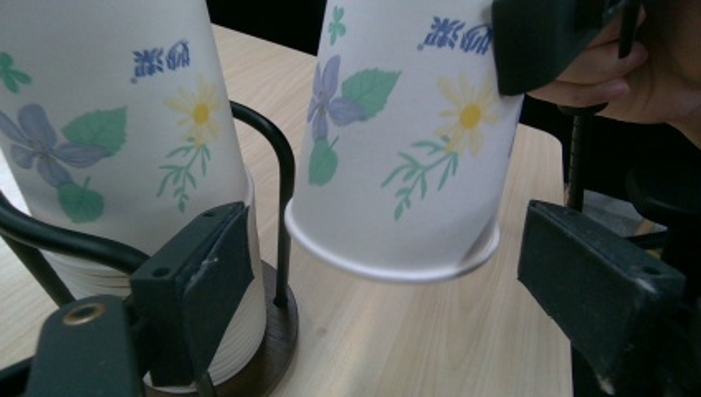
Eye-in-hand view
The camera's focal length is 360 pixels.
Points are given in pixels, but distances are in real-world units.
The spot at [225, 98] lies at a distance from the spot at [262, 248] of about 16.7 centimeters.
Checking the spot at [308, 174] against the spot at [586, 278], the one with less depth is the spot at [586, 278].
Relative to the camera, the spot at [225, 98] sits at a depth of 11.2 centimeters.
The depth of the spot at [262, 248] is 26.2 centimeters.
